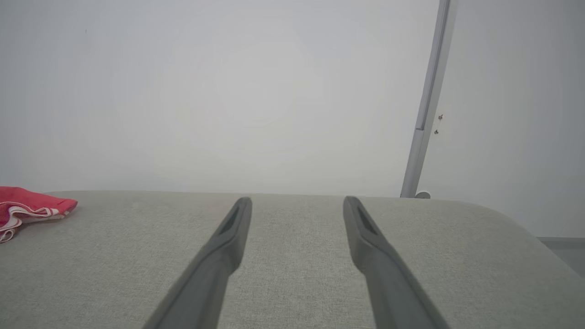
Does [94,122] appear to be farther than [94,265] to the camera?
Yes

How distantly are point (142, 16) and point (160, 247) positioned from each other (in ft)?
1.75

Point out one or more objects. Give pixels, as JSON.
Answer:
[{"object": "garment", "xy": [27, 203]}]

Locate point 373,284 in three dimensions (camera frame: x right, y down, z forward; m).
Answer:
(0.027, 0.040, 0.074)

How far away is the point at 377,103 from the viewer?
0.57 m

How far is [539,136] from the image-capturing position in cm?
62.0

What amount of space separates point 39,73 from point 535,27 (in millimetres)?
1299

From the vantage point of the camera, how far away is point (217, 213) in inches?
15.98

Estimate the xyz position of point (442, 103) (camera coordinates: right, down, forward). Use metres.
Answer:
(0.424, -0.170, 0.623)

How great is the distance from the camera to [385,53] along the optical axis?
0.52m

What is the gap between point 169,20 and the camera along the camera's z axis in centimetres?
52.2

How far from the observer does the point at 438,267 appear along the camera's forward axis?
0.29 metres

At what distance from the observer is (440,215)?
0.40m

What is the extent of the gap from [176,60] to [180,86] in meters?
0.06

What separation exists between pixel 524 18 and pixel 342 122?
52.0cm

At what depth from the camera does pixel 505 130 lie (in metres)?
0.63

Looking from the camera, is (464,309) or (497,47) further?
(497,47)

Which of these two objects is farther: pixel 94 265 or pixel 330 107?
pixel 330 107
